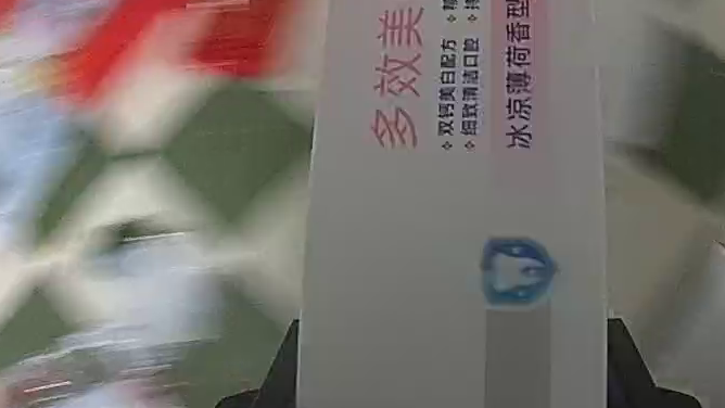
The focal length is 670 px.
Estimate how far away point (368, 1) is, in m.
0.12
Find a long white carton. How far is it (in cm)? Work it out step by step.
Location: (452, 327)
Edge pixels: (301, 327), (604, 332)
Size in the image = √((604 - 301)² + (332 - 327)²) = 303 px
Physical size ≈ 4.6 cm
Distance from the camera = focal length · physical size / size in the image = 670 · 4.6 / 303 = 10.2 cm
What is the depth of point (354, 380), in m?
0.10
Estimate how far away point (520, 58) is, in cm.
10.9
